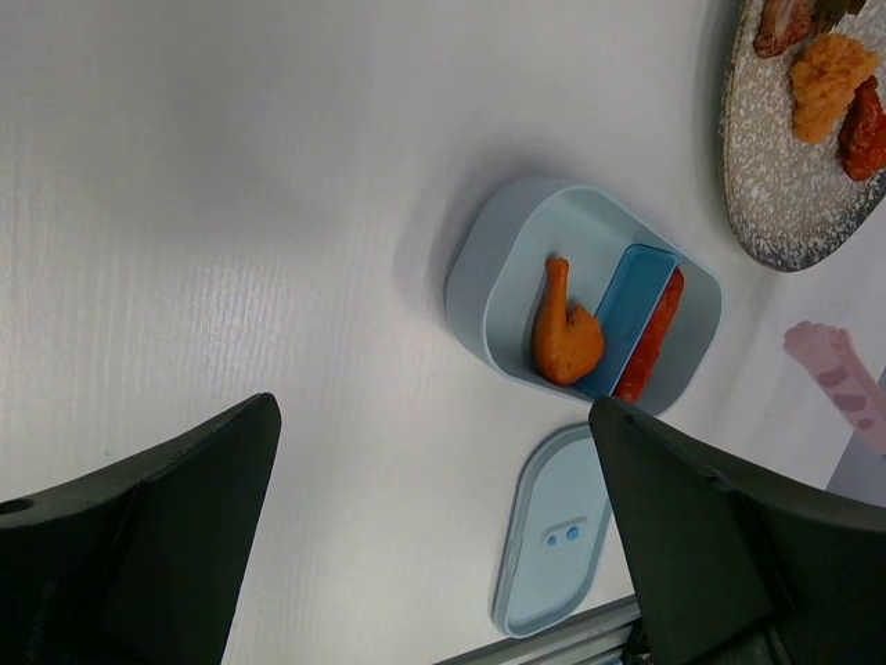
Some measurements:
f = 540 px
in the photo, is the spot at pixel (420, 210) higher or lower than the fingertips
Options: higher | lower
higher
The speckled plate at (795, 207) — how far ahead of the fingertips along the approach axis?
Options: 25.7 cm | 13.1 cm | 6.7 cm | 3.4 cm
25.7 cm
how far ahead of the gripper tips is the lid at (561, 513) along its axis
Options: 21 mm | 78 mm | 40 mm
78 mm
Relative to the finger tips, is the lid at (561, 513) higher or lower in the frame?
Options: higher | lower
lower
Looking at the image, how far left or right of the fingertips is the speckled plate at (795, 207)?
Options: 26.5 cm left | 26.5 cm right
26.5 cm right
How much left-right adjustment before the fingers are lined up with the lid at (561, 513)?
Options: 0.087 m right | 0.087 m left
0.087 m right
